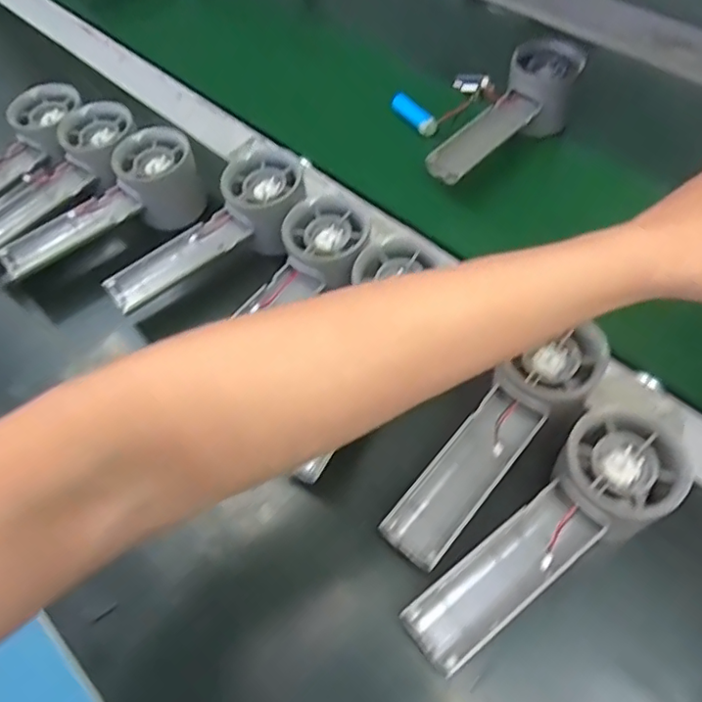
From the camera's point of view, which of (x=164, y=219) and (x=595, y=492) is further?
(x=164, y=219)

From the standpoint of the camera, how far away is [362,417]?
9.04 inches

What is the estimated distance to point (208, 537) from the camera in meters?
0.33

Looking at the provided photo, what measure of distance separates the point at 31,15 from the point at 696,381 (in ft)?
2.95

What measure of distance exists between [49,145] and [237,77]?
0.59 m

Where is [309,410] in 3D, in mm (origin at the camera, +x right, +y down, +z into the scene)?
(-16, 23, 216)

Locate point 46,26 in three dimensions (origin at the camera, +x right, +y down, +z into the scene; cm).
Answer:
(-40.4, -43.0, 77.0)

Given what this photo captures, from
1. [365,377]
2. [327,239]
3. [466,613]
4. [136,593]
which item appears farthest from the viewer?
[327,239]

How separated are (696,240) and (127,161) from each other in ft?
1.25

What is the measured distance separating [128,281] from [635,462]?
339mm

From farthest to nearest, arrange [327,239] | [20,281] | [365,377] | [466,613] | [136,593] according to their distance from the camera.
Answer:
[20,281]
[327,239]
[136,593]
[466,613]
[365,377]

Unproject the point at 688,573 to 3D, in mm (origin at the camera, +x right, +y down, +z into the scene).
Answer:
(183, 121, 306)

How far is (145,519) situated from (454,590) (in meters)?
0.16

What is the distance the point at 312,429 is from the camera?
0.722 ft

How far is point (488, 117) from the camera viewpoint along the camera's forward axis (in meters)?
0.47

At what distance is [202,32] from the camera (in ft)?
2.78

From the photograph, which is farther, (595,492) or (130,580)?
(130,580)

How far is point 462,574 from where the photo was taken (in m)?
0.28

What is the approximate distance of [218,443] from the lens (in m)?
0.21

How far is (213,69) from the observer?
3.025 ft

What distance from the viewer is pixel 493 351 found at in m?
0.25

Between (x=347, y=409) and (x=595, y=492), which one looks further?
(x=595, y=492)
